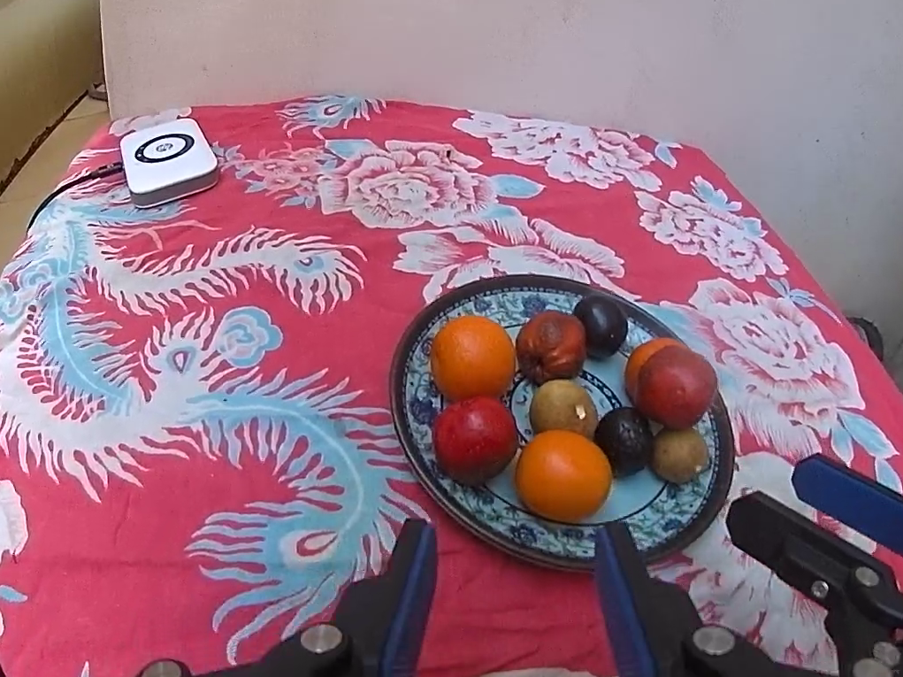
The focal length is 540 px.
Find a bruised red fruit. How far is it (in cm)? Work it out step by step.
Location: (674, 380)
Edge pixels: (654, 421), (696, 353)
Size in pixels = √((696 − 654)² + (421 − 353)²) = 80 px
True size ≈ 3.1 cm
Depth = focal length × true size / size in pixels = 540 × 3.1 / 80 = 20.9 cm
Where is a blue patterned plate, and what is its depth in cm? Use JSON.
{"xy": [664, 517], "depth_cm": 20.5}
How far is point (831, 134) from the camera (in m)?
0.51
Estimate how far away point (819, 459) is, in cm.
16.7
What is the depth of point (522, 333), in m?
0.22
